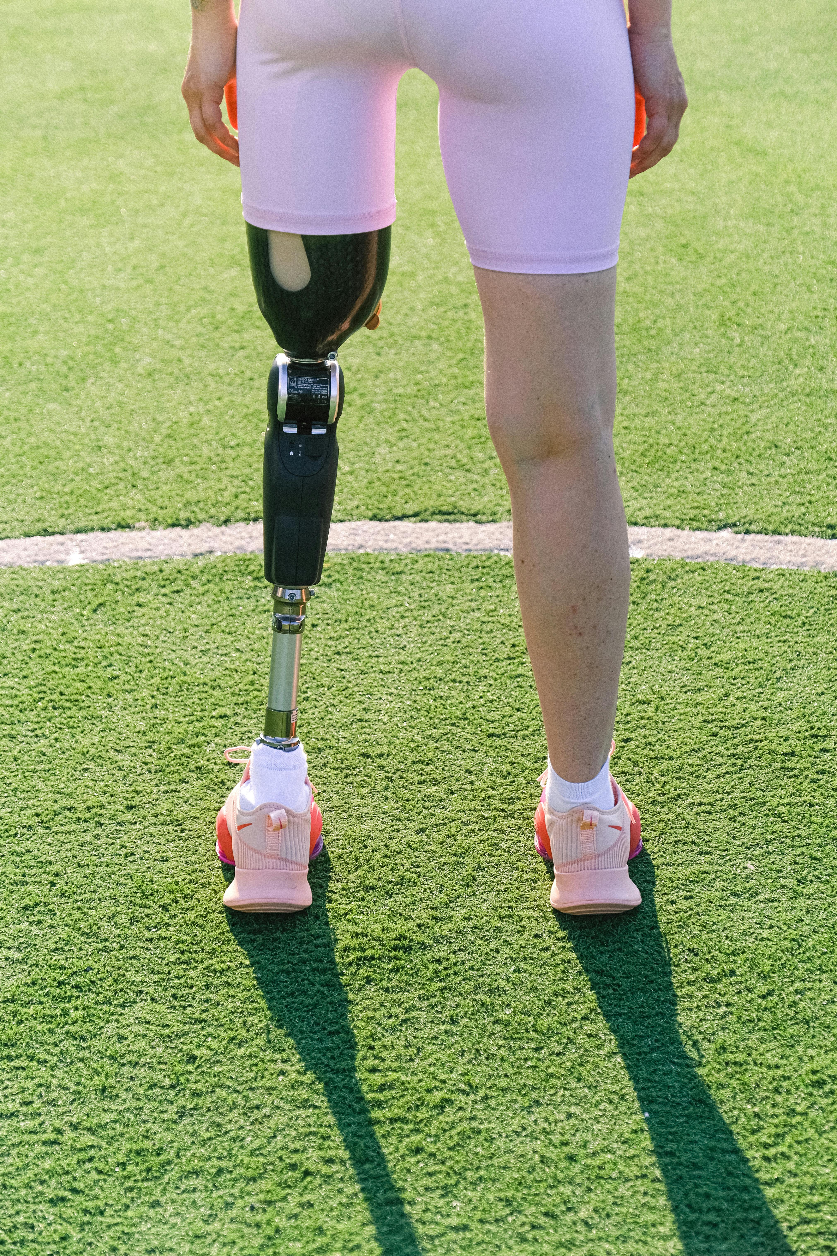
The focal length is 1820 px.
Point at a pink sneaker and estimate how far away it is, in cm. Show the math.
Position in the image: (267, 849)
Edges: (246, 746), (279, 911)
Span in the image = √((279 - 246)² + (911 - 746)²) = 168 px
True span ≈ 14.4 cm
Distance = focal length · true span / span in the image = 1820 · 14.4 / 168 = 156.0 cm
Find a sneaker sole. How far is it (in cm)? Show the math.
Position in the image: (594, 892)
Edges: (550, 893), (639, 892)
Span in the image = √((639 - 550)² + (893 - 892)²) = 89 px
True span ≈ 7.6 cm
Distance = focal length · true span / span in the image = 1820 · 7.6 / 89 = 155.4 cm
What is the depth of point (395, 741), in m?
1.751
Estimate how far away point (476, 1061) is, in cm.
143.0
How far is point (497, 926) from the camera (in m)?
1.550
